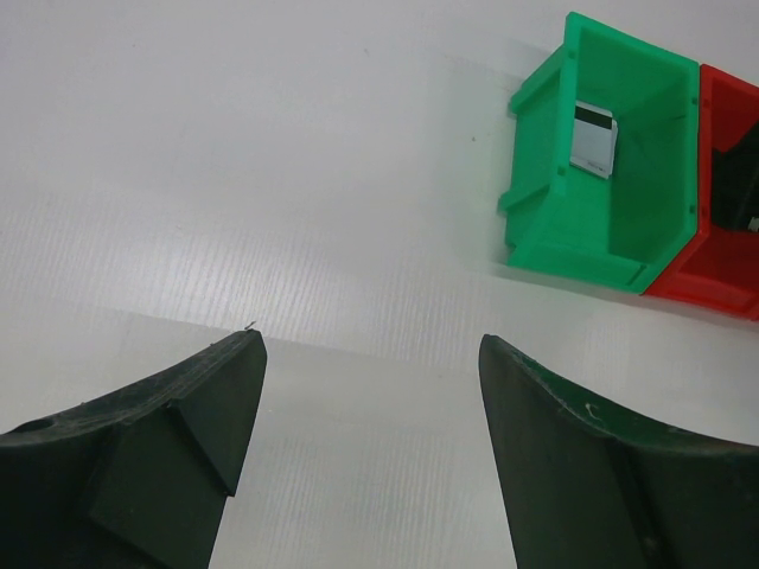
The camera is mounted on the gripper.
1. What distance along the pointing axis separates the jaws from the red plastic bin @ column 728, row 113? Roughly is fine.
approximately 277 millimeters
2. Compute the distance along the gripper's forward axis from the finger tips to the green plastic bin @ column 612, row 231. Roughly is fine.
approximately 206 millimeters
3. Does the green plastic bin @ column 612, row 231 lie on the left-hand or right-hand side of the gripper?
right
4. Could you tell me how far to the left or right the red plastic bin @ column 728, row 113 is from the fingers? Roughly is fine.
right by 288 millimeters
